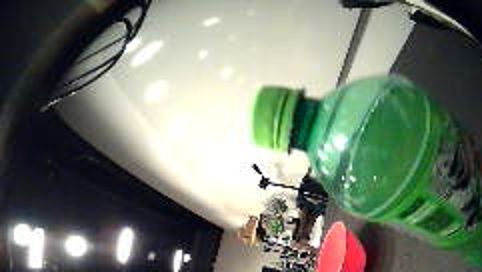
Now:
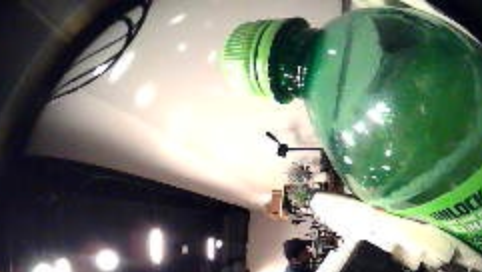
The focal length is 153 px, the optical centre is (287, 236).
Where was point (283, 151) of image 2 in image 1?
[264, 183]
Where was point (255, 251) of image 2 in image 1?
[221, 271]
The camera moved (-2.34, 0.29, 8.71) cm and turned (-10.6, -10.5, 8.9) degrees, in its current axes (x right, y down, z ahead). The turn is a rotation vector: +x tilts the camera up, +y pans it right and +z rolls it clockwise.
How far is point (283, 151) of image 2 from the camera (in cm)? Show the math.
Same point in image 1: (264, 183)
Lens distortion: too large to triangulate
Depth by eye: about 106.2 cm
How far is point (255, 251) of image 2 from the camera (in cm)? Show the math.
Same point in image 1: (221, 271)
Lens distortion: small
Without the rotation = (221, 271) rotated by (10.6, 10.5, -8.9) degrees = (257, 248)
Disparity in y = 248 - 251 = -3 px, too small to triangulate
Depth by eye: about 623.8 cm
